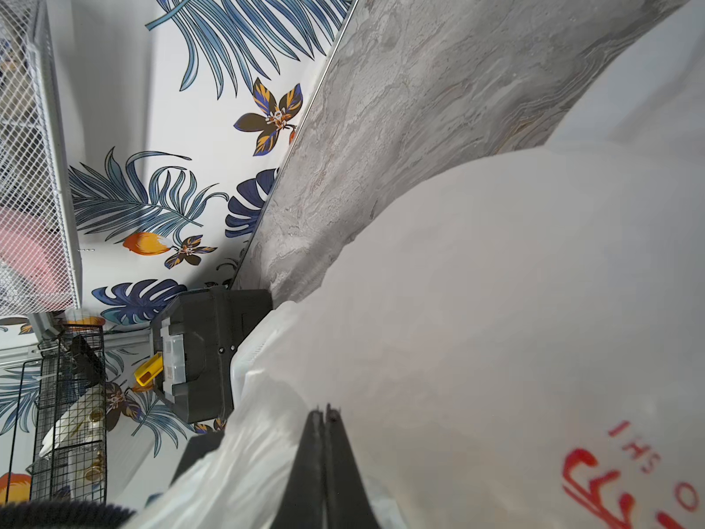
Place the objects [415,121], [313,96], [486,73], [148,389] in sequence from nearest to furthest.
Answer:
1. [486,73]
2. [415,121]
3. [313,96]
4. [148,389]

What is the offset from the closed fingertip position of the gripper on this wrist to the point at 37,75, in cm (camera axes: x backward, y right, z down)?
(-11.8, -24.6, -19.1)

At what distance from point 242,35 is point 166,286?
584mm

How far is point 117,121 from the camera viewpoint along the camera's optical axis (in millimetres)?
381

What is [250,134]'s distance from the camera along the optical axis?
0.491 m

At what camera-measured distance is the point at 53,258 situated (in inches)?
13.63

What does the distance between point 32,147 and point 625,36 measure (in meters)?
0.469

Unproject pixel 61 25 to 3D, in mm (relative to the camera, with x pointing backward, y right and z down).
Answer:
(-284, -313, -239)

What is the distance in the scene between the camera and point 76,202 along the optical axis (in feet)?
1.445

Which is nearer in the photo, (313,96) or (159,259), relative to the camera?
(313,96)

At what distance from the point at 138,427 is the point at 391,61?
3.051 ft

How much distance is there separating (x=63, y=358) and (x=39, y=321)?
0.457ft

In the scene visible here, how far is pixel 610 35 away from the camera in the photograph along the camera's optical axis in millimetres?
198

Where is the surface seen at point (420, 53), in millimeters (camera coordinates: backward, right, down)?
(-304, 68, -200)

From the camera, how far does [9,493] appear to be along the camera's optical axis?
21.31 inches

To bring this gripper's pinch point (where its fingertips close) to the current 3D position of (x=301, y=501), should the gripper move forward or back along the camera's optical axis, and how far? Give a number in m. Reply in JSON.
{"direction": "back", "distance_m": 0.034}

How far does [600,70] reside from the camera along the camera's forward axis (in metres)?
0.202

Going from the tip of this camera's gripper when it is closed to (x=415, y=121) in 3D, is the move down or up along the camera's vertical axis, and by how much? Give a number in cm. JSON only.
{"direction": "up", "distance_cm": 18.7}

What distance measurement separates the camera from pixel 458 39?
272mm

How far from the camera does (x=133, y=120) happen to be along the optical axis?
389mm

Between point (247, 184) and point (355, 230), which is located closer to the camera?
point (355, 230)

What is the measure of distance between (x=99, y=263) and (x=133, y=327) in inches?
12.21

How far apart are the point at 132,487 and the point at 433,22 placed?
993mm

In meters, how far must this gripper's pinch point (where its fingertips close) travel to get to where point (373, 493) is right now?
0.084

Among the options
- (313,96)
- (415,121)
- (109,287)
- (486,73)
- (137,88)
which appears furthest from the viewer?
(109,287)

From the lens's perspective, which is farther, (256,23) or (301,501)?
(256,23)

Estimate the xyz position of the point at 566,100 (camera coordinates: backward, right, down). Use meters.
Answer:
(-0.215, 0.146, -0.105)
